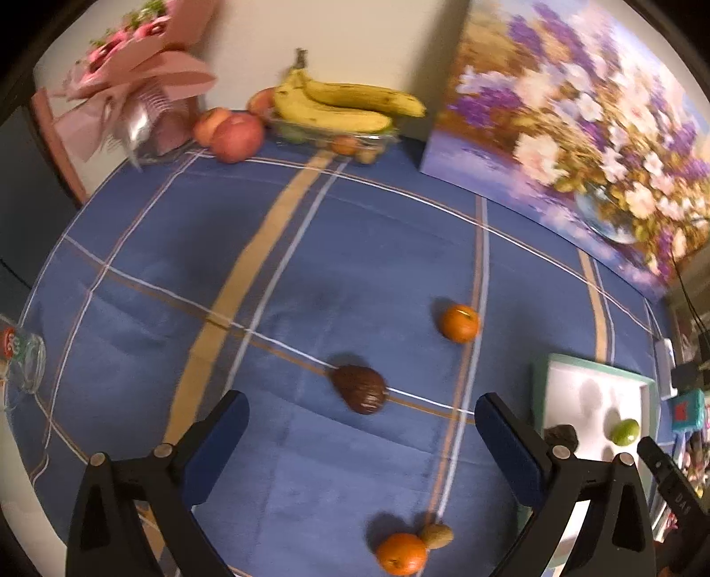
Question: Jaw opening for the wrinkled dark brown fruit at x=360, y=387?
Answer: 32 millimetres

